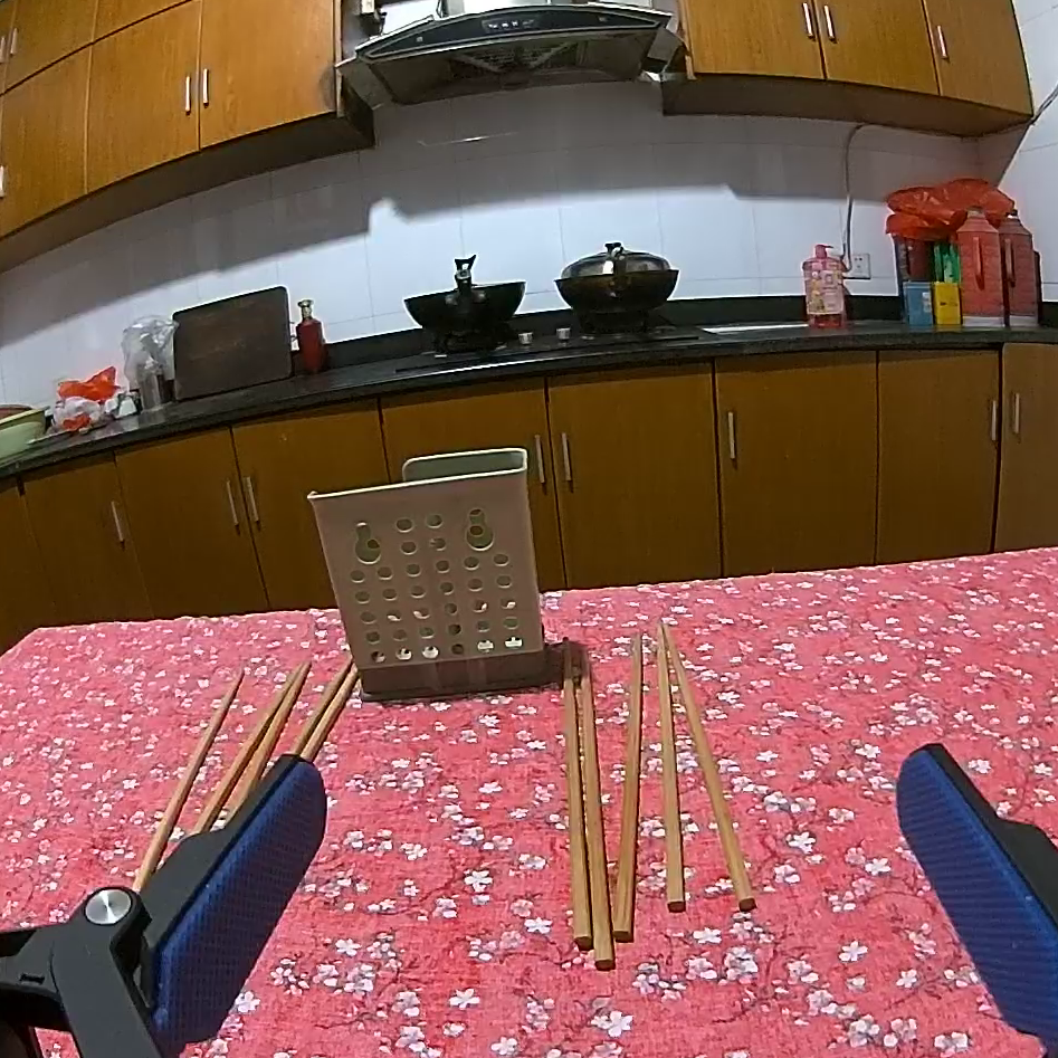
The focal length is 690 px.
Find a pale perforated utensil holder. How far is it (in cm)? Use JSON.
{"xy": [431, 555], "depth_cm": 40.6}
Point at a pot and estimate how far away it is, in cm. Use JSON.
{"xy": [611, 288], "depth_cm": 164.3}
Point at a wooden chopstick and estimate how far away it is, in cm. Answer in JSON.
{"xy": [189, 778], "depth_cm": 34.3}
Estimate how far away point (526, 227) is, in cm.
188.6
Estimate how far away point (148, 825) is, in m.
0.31
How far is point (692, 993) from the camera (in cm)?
21.7
